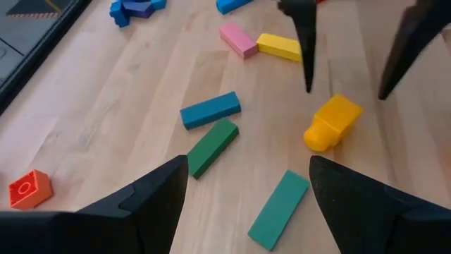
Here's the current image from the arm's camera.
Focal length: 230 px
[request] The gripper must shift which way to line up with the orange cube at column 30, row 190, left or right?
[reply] Left.
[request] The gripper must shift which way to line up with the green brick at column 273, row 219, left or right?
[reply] Right.
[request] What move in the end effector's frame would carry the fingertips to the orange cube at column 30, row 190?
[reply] Left: 23.2 centimetres, down: 9.5 centimetres, forward: 11.8 centimetres.
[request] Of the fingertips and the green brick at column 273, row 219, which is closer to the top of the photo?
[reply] The fingertips.
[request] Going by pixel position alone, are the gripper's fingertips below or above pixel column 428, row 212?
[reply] Above.
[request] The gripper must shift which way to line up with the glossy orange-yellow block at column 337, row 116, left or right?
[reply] Right.
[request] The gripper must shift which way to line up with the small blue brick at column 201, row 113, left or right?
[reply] Left.
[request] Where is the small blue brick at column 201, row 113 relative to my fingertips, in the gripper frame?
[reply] Left: 4.3 centimetres, down: 2.2 centimetres, forward: 17.0 centimetres.
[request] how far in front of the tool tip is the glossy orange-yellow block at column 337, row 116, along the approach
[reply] ~11.9 centimetres.
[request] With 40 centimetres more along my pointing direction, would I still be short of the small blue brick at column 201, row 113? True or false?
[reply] False.
